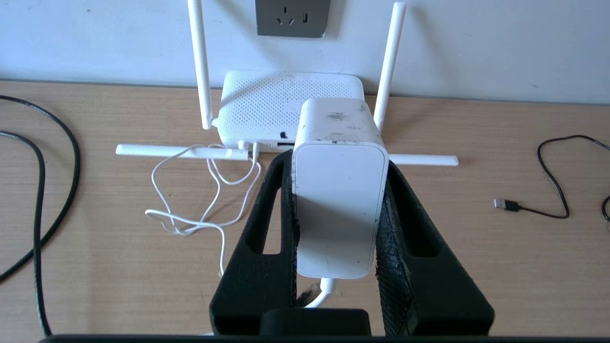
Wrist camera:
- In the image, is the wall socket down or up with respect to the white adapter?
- up
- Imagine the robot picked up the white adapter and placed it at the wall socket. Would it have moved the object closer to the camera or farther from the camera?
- farther
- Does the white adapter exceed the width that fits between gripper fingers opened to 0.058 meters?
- nope
